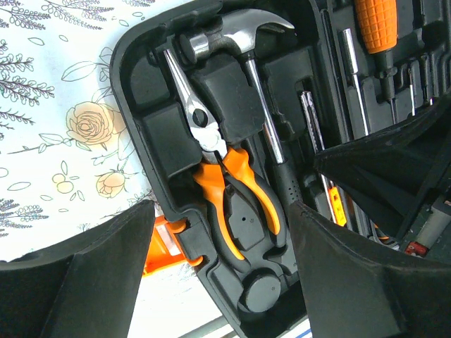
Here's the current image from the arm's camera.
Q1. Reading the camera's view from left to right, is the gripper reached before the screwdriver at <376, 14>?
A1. yes

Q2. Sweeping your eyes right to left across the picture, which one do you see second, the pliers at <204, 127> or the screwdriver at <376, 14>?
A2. the pliers

